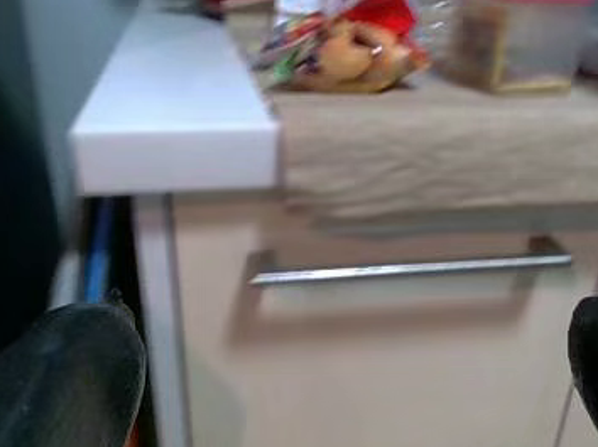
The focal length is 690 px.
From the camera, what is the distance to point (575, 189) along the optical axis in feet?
1.269

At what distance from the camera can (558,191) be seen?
0.385 metres

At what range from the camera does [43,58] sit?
91.9 cm

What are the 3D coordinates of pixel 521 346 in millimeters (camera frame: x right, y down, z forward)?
(150, 83, 458)

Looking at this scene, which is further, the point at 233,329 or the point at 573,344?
the point at 233,329

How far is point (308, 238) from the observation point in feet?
1.300

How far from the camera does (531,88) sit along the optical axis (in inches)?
17.20

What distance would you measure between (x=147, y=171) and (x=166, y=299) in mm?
89

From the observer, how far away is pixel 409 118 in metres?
0.383

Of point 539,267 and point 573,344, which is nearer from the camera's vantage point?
point 573,344

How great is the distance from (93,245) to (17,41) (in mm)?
570

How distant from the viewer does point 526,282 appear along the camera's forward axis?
0.439 metres

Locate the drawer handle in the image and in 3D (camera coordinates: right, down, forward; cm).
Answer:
(411,265), at (6.9, 2.7, 42.4)

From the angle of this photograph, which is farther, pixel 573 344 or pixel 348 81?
pixel 348 81

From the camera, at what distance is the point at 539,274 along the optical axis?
1.446 feet

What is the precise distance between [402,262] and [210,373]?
0.140m

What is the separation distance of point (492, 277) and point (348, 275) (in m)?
0.093

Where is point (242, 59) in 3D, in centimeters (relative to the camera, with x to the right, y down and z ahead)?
(-4.1, -11.9, 50.9)
